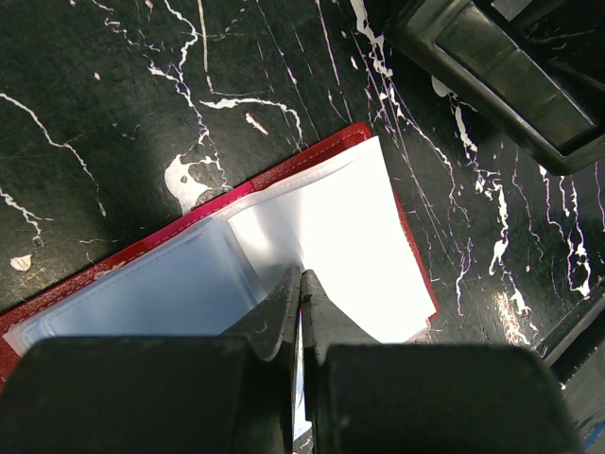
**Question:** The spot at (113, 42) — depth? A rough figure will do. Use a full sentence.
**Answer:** In camera coordinates, the spot at (113, 42) has a depth of 12 cm.

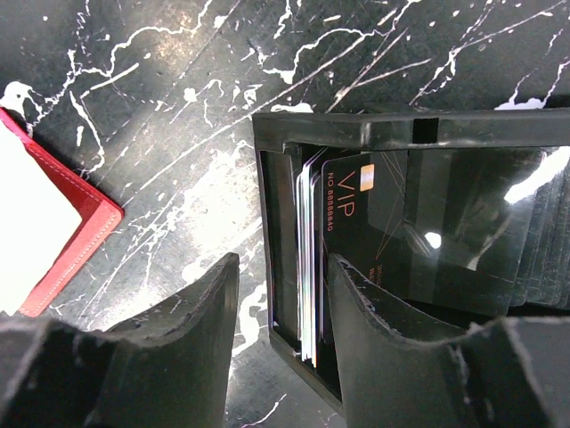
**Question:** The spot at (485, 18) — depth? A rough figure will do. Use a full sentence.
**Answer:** In camera coordinates, the spot at (485, 18) has a depth of 15 cm.

